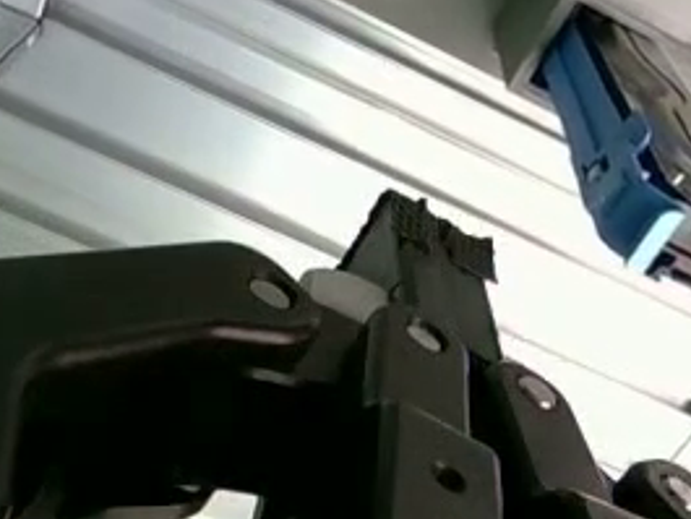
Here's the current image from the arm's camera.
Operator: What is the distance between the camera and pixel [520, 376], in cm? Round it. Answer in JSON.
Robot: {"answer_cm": 13}
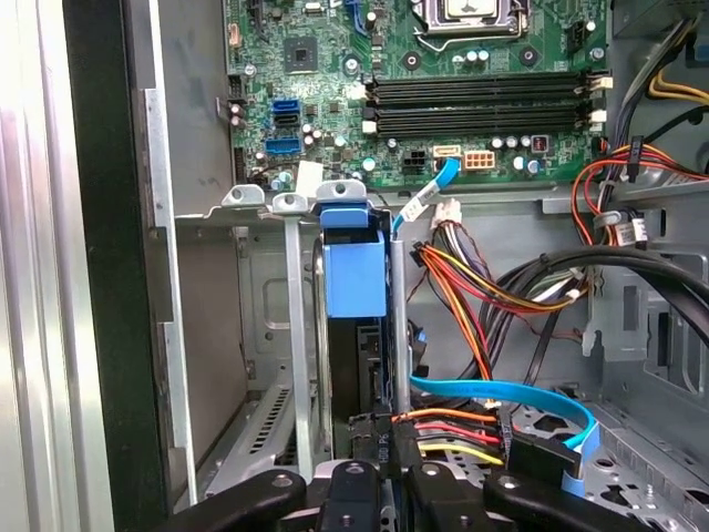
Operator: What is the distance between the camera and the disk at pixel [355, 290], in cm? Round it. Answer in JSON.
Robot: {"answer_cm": 16}
